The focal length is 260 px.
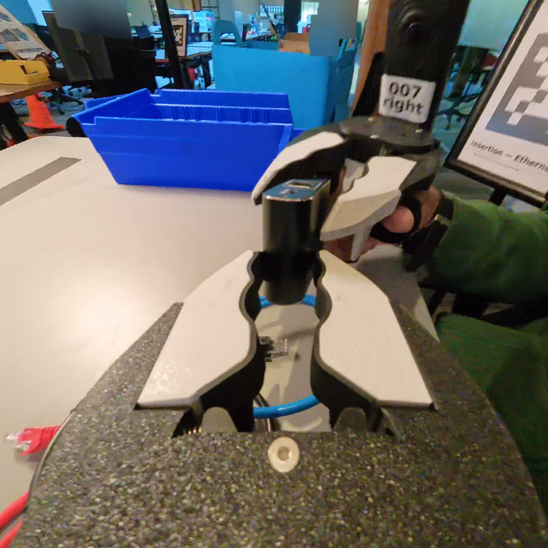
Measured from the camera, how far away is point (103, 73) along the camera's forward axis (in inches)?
63.91

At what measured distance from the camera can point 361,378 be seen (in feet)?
0.218

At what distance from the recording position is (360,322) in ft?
0.274

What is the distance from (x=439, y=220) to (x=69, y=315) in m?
0.356

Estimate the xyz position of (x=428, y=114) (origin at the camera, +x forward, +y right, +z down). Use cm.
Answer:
(19.5, 11.9, -12.1)

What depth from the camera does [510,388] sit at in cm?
25.4

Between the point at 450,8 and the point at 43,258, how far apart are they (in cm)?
42.4

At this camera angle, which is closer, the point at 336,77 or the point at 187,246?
the point at 187,246

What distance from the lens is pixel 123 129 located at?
0.380m

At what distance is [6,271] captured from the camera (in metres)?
0.301

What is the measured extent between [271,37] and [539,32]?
5.500 meters

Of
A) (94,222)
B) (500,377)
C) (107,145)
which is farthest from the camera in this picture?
(107,145)

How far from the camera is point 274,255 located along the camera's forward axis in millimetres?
123

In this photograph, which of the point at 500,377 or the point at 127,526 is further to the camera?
the point at 500,377

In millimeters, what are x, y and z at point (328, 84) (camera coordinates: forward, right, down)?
(719, 153, -520)

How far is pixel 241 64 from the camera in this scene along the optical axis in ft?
2.536

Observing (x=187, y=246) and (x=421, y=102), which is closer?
(x=421, y=102)

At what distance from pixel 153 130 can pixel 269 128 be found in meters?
0.163

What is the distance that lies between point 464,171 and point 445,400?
27.23 inches

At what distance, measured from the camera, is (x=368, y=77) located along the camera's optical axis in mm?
903

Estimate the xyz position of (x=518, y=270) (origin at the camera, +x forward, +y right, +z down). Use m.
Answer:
(0.277, 0.272, -0.004)

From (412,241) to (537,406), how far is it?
0.185 meters

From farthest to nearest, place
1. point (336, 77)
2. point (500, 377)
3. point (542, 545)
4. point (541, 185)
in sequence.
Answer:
point (336, 77) → point (541, 185) → point (500, 377) → point (542, 545)
